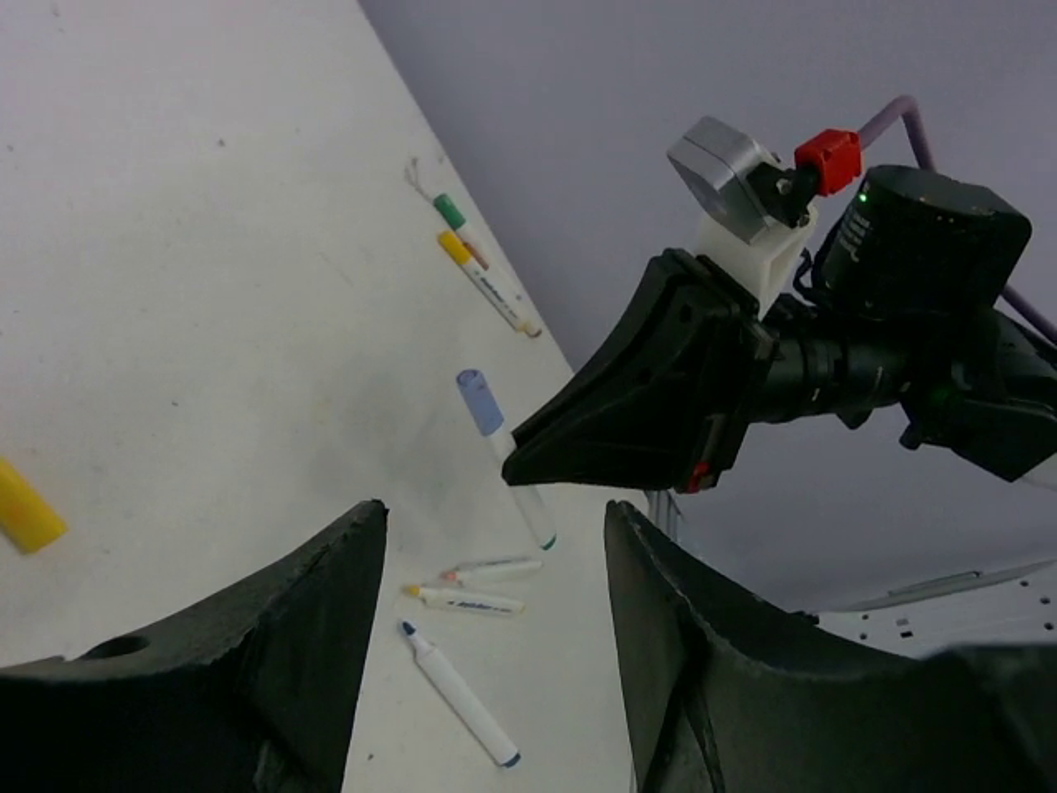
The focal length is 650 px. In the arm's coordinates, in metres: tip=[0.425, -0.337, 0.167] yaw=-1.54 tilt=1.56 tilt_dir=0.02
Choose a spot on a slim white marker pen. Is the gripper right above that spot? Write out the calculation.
Slim white marker pen: at (431, 660)
Where the gripper would land: (123, 648)
Gap right in the picture ≈ 0.155 m
Gap up in the picture ≈ 0.041 m
Picture right, in the arm's axes = (cos(yaw), sin(yaw)) = (cos(-1.54), sin(-1.54)) = (0.031, -1.000)
Picture up, in the arm's axes = (-sin(yaw), cos(yaw)) = (1.000, 0.031)
Move = gap right × picture right + gap up × picture up = 0.155 × (0.031, -1.000) + 0.041 × (1.000, 0.031) = (0.046, -0.154) m
New position = tip + move = (0.425, -0.337) + (0.046, -0.154) = (0.471, -0.491) m
Distance to move = √(0.046² + (-0.154)²) = 0.161 m
Lined up (within 0.02 m)? 0.161 ≥ 0.02, so no
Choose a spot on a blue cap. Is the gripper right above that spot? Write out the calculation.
Blue cap: at (474, 392)
Where the gripper would land: (123, 648)
Gap right in the picture ≈ 0.053 m
Gap up in the picture ≈ 0.104 m
Picture right, in the arm's axes = (cos(yaw), sin(yaw)) = (cos(-1.54), sin(-1.54)) = (0.031, -1.000)
Picture up, in the arm's axes = (-sin(yaw), cos(yaw)) = (1.000, 0.031)
Move = gap right × picture right + gap up × picture up = 0.053 × (0.031, -1.000) + 0.104 × (1.000, 0.031) = (0.106, -0.050) m
New position = tip + move = (0.425, -0.337) + (0.106, -0.050) = (0.531, -0.387) m
Distance to move = √(0.106² + (-0.050)²) = 0.117 m
Lined up (within 0.02 m)? 0.117 ≥ 0.02, so no
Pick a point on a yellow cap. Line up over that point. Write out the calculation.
Yellow cap: at (459, 255)
Where the gripper would land: (123, 648)
Gap right in the picture ≈ 0.133 m
Gap up in the picture ≈ 0.365 m
Picture right, in the arm's axes = (cos(yaw), sin(yaw)) = (cos(-1.54), sin(-1.54)) = (0.031, -1.000)
Picture up, in the arm's axes = (-sin(yaw), cos(yaw)) = (1.000, 0.031)
Move = gap right × picture right + gap up × picture up = 0.133 × (0.031, -1.000) + 0.365 × (1.000, 0.031) = (0.369, -0.122) m
New position = tip + move = (0.425, -0.337) + (0.369, -0.122) = (0.794, -0.459) m
Distance to move = √(0.369² + (-0.122)²) = 0.389 m
Lined up to begin with (within 0.02 m)? 0.389 ≥ 0.02, so no
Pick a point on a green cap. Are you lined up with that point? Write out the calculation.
Green cap: at (441, 202)
Where the gripper would land: (123, 648)
Gap right in the picture ≈ 0.105 m
Gap up in the picture ≈ 0.406 m
Picture right, in the arm's axes = (cos(yaw), sin(yaw)) = (cos(-1.54), sin(-1.54)) = (0.031, -1.000)
Picture up, in the arm's axes = (-sin(yaw), cos(yaw)) = (1.000, 0.031)
Move = gap right × picture right + gap up × picture up = 0.105 × (0.031, -1.000) + 0.406 × (1.000, 0.031) = (0.409, -0.092) m
New position = tip + move = (0.425, -0.337) + (0.409, -0.092) = (0.834, -0.429) m
Distance to move = √(0.409² + (-0.092)²) = 0.419 m
Lined up (within 0.02 m)? 0.419 ≥ 0.02, so no
